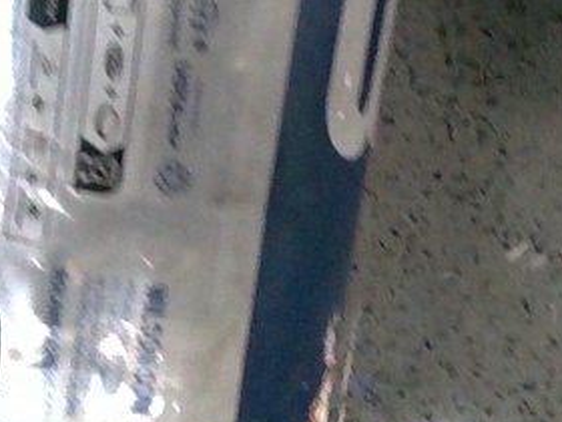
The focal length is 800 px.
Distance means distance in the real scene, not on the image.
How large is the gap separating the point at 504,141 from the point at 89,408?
0.095 metres

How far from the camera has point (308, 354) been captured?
0.410 ft

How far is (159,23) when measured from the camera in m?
0.099

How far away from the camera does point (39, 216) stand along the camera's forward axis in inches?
4.15

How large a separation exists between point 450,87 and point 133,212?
0.264 ft

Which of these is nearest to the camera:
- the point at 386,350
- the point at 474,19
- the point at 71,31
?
the point at 71,31

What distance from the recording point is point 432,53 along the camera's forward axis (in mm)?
159

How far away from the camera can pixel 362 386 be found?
17.9 centimetres

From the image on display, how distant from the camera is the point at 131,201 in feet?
0.343

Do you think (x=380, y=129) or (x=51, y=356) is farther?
(x=380, y=129)

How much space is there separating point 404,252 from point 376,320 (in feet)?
0.054

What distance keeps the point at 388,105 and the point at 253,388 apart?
0.230ft

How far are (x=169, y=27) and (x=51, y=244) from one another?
0.033 m

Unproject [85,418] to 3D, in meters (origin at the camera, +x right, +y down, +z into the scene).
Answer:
(-0.027, 0.029, 0.113)

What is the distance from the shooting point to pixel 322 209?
117 mm

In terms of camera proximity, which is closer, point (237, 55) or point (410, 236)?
point (237, 55)

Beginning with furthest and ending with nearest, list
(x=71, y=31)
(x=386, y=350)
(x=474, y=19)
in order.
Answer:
(x=386, y=350) > (x=474, y=19) > (x=71, y=31)

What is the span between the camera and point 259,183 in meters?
0.109

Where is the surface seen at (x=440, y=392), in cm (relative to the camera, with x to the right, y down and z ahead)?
(3.4, 3.8, 17.5)

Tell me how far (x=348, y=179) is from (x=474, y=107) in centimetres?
5.2

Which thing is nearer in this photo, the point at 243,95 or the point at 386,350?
the point at 243,95

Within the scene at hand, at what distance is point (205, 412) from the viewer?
0.381 ft

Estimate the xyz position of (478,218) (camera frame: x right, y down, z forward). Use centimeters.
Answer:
(4.0, 0.1, 16.5)
